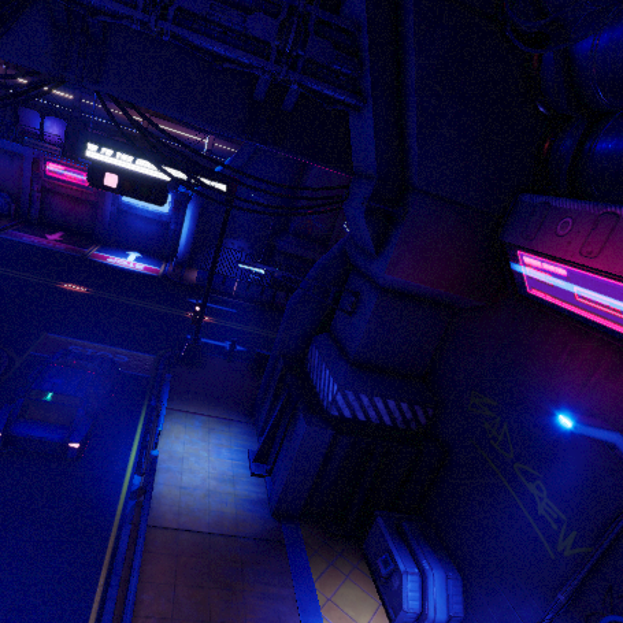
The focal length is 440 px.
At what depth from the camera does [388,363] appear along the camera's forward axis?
11.0m

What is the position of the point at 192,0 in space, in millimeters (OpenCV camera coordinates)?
(-2192, -5538, 8266)

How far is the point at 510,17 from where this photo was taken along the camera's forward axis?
765 cm

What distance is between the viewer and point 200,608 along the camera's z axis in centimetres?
766

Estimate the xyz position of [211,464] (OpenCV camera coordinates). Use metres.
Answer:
(-2.83, 4.32, 11.72)

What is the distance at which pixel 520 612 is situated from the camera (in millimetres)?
8101

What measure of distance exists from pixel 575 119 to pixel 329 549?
34.3ft

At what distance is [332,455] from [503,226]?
21.0ft

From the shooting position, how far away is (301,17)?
876cm

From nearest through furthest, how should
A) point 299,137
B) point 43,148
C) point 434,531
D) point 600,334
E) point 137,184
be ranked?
point 600,334
point 434,531
point 299,137
point 137,184
point 43,148

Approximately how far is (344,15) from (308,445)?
366 inches

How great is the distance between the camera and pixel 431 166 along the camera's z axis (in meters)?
9.21

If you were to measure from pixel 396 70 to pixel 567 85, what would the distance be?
9.66 feet

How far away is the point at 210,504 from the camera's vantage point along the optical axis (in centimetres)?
1027

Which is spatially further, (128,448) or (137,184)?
(137,184)

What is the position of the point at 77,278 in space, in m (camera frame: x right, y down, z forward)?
(-12.52, -1.70, 22.47)

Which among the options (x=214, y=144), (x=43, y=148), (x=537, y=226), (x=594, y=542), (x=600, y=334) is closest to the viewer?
(x=594, y=542)

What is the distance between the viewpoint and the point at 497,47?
346 inches

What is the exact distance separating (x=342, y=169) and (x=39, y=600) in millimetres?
12802

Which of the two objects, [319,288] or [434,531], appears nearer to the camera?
[434,531]

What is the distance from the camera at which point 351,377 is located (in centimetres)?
1058

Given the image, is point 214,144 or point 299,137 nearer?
point 299,137

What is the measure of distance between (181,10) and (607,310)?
30.7 feet
